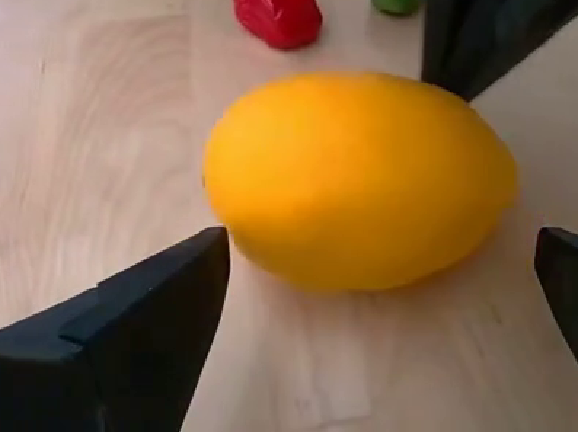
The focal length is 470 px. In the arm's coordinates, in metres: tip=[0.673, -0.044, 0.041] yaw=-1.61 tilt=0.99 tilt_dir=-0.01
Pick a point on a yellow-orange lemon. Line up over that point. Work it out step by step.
Yellow-orange lemon: at (361, 201)
Spot straight below the gripper: (387, 257)
Error right in the image ≈ -0.006 m
Error up in the image ≈ 0.001 m
Image right, in the arm's axes = (cos(yaw), sin(yaw)) = (cos(-1.61), sin(-1.61)) = (-0.039, -0.999)
Image up, in the arm's axes = (-sin(yaw), cos(yaw)) = (0.999, -0.039)
Move = error right × image right + error up × image up = -0.006 × (-0.039, -0.999) + 0.001 × (0.999, -0.039) = (0.001, 0.006) m
Target = tip + move = (0.673, -0.044) + (0.001, 0.006) = (0.674, -0.038) m
Distance to move = √(0.001² + 0.006²) = 0.006 m
Already lined up (within 0.02 m)? 0.006 < 0.02, so yes
